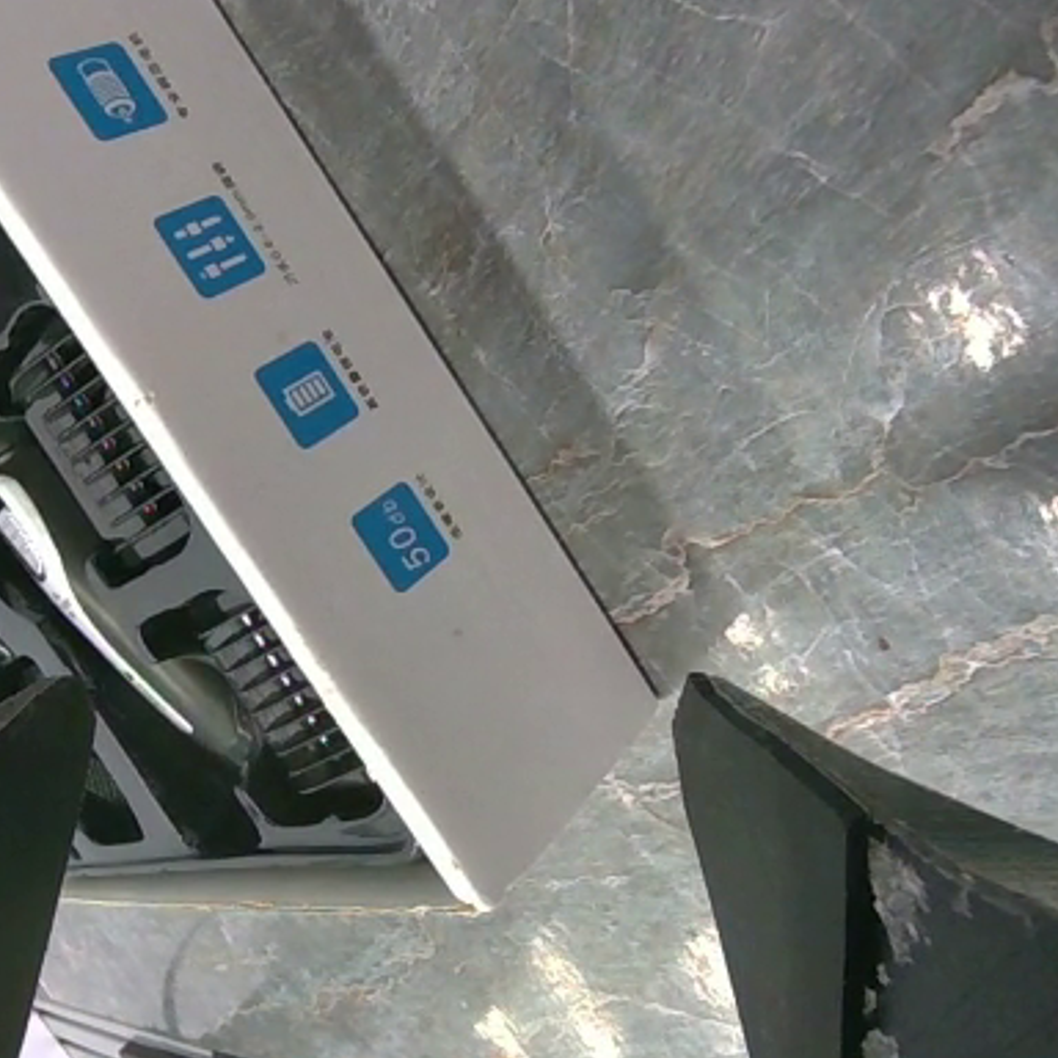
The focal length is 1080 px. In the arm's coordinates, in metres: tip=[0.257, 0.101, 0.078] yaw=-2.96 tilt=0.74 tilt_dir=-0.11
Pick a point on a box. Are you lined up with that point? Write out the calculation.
Box: pixel (56, 37)
Where the gripper would land if lowered vertically: (638, 486)
Gap right in the image ≈ -0.093 m
Gap up in the image ≈ 0.067 m
Image right, in the arm's axes = (cos(yaw), sin(yaw)) = (cos(-2.96), sin(-2.96)) = (-0.984, -0.181)
Image up, in the arm's axes = (-sin(yaw), cos(yaw)) = (0.181, -0.984)
Move = gap right · image right + gap up · image up = -0.093 · (-0.984, -0.181) + 0.067 · (0.181, -0.984) = (0.104, -0.049) m
Goal = tip + move = (0.257, 0.101) + (0.104, -0.049) = (0.361, 0.052) m
Length of the move = √(0.104² + (-0.049)²) = 0.115 m
Lined up (within 0.02 m)? 0.115 ≥ 0.02, so no
